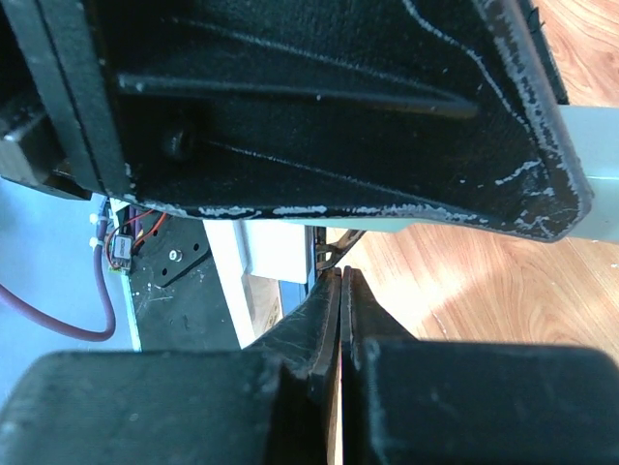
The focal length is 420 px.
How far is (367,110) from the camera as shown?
0.06 m

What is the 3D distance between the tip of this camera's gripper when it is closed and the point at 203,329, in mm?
208

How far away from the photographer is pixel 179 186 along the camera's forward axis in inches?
2.69

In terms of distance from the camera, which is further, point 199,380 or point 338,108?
point 338,108

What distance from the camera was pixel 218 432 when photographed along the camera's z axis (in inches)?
1.21

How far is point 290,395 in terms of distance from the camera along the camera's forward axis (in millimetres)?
41

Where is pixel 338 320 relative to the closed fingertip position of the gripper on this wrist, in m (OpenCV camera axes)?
(0.001, 0.003, -0.053)

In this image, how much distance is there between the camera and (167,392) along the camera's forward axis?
33mm

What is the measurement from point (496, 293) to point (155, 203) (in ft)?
0.66

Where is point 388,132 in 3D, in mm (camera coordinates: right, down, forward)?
(12, -16, 64)

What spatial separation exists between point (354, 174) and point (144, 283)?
1.142 feet

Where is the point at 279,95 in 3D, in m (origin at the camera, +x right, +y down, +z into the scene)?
(-0.004, -0.018, 0.055)

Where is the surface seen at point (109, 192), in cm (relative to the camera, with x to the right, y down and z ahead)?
(-3.1, -0.6, 6.6)

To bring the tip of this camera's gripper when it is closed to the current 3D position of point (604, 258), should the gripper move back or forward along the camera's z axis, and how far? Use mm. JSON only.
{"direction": "forward", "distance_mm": 44}

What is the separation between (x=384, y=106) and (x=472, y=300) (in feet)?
0.64

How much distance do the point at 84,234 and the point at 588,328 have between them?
0.46 meters

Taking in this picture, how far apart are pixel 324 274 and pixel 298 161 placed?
6.7 cm

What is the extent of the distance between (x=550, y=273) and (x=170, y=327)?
285 millimetres

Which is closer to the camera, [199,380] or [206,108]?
[199,380]

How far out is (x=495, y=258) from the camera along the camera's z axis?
22.3cm

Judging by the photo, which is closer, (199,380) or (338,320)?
(199,380)

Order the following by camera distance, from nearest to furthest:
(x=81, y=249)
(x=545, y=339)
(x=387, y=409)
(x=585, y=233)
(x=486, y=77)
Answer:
(x=387, y=409), (x=486, y=77), (x=585, y=233), (x=545, y=339), (x=81, y=249)

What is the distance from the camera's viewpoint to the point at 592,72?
0.21 metres

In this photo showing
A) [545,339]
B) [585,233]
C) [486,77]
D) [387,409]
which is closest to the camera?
[387,409]

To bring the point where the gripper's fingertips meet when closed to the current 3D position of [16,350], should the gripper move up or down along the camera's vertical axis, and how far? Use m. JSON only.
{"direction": "down", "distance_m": 0.113}

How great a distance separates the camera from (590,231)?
8.3 centimetres

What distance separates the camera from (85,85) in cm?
5.1
